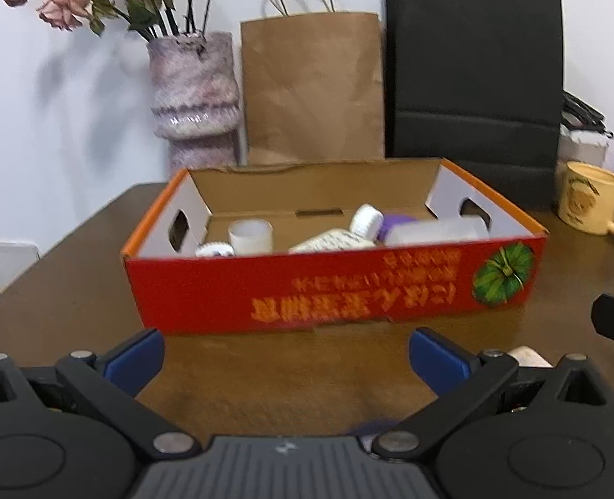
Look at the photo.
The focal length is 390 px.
**From the camera, how far is the surface at (456,185)?**
Around 42.5 cm.

**How far is it from the black paper bag at (475,88) over to the white cap at (367,219)?**
Around 24.9 cm.

**Estimate how far from the lens the white cap at (367,219) is.**
Around 38.8 cm.

**Which is farther from the spot the photo was taken from, the white tape roll at (249,236) or the surface at (422,235)?**
The white tape roll at (249,236).

